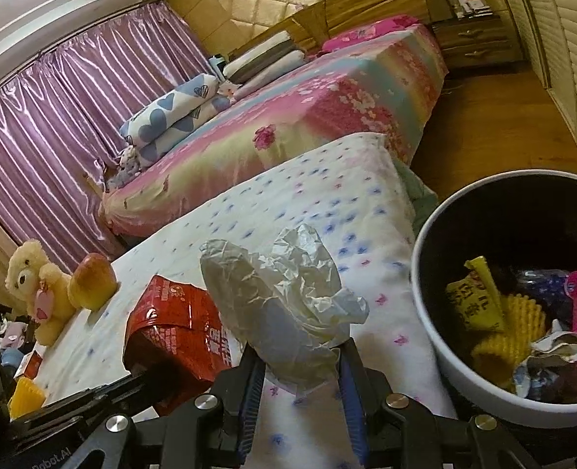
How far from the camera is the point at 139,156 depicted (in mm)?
1666

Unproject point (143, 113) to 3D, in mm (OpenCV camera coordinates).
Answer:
(-867, -750, 1569)

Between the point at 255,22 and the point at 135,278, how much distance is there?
9.797 ft

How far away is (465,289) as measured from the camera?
0.603 ft

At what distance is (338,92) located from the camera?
0.70 meters

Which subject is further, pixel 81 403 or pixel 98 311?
pixel 98 311

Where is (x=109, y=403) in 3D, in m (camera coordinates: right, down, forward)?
(-0.087, 0.077, 0.109)

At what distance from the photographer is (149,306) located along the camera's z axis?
0.14 metres

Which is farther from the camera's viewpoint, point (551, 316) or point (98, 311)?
point (98, 311)

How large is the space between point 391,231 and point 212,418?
0.560ft

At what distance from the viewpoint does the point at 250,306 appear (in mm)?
97

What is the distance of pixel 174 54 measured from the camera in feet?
8.66

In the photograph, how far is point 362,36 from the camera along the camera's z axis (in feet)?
5.27

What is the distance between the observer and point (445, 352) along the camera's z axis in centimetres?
12.1

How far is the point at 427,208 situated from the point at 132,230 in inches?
60.81

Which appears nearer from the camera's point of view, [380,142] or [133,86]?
[380,142]

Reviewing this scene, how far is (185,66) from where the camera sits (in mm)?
2754

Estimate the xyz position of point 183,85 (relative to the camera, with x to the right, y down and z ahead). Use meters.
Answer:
(-0.648, -0.934, 1.632)

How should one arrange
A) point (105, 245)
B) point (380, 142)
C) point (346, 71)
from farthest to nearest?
point (105, 245) > point (346, 71) > point (380, 142)

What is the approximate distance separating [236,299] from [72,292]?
0.44 meters

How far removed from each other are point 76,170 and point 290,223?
2.60 metres

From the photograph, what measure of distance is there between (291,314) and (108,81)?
3.07 m

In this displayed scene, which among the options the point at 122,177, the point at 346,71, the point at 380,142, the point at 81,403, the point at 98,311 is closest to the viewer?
the point at 81,403
